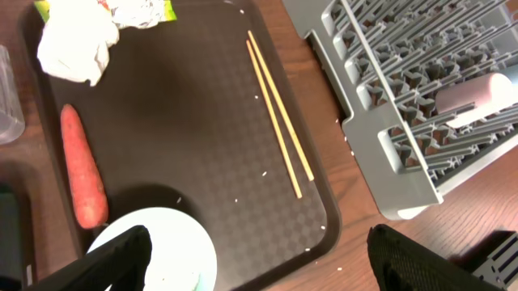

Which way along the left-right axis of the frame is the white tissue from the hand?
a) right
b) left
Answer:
b) left
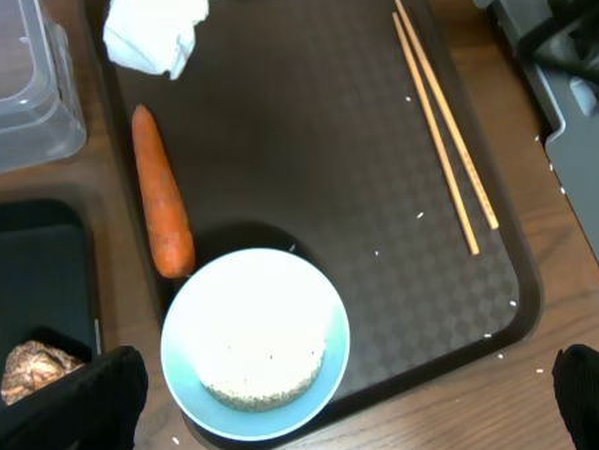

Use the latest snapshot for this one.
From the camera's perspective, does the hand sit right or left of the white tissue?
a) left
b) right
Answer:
b) right
